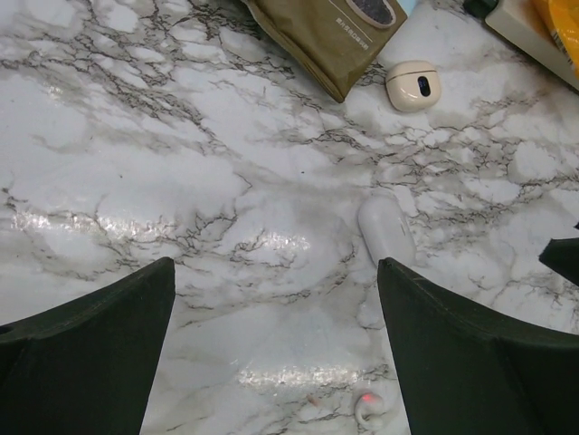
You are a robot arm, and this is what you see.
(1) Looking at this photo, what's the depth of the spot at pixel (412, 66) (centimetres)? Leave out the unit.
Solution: 31.7
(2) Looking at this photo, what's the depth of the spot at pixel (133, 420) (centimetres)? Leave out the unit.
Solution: 10.8
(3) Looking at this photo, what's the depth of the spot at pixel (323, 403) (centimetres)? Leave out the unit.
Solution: 27.3
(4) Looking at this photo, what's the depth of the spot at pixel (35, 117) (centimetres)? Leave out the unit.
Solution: 23.2
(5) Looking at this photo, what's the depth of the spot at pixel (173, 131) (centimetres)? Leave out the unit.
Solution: 26.1
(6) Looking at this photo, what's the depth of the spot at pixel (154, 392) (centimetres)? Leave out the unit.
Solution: 23.4
